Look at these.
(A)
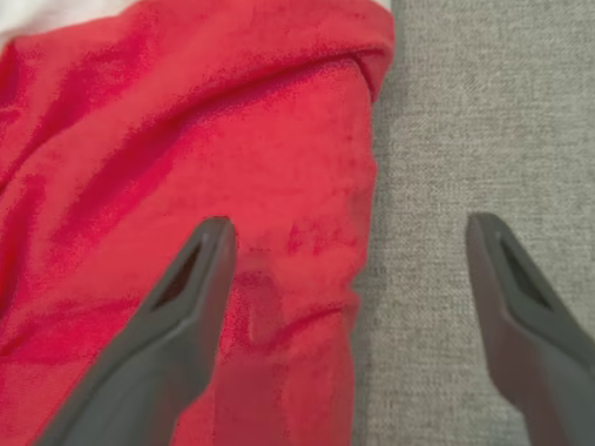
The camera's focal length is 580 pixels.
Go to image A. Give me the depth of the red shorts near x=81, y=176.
13cm, roughly.
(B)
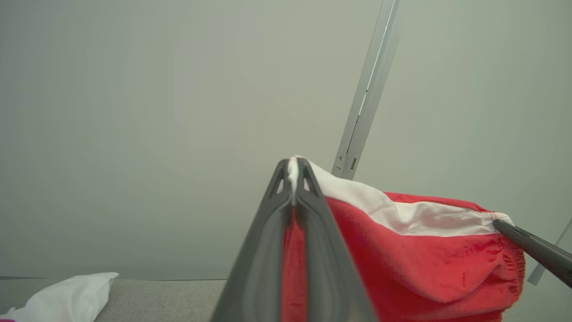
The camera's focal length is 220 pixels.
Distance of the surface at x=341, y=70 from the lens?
About 52cm from the camera.
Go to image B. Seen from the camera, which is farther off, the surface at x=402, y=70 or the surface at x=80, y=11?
The more distant is the surface at x=402, y=70.
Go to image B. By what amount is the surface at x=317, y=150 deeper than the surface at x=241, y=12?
Looks like 13cm.
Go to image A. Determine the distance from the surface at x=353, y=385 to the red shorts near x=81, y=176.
Straight line: 8cm.
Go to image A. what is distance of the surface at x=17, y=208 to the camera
Approximately 14cm.
